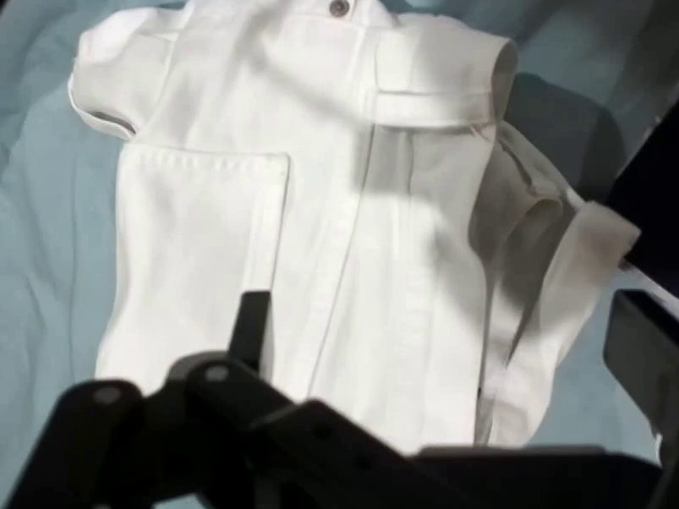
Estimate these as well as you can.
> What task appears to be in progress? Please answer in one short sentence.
A gripper appears to be handling or folding a white garment.
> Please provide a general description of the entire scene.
A white garment with visible seams lies partly folded on a light blue, wrinkled fabric surface. Black gripper parts extend across the bottom of the view, and shadows fall over portions of the garment.
> The spot at pixel (470,120) — depth in inches? Digits only.
10.3
> Given 30 in, is the spot at pixel (270,161) nearer the camera than that?
Yes
> Depth check: is the spot at pixel (104,265) in front of the spot at pixel (439,169) from the camera's point of view?
No
> What depth does the camera see the round button at pixel (339,8) at in inches? Digits only.
11.6
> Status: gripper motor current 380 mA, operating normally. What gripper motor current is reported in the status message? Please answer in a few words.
380 mA
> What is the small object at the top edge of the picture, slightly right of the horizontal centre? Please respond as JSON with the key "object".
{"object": "round metallic button"}
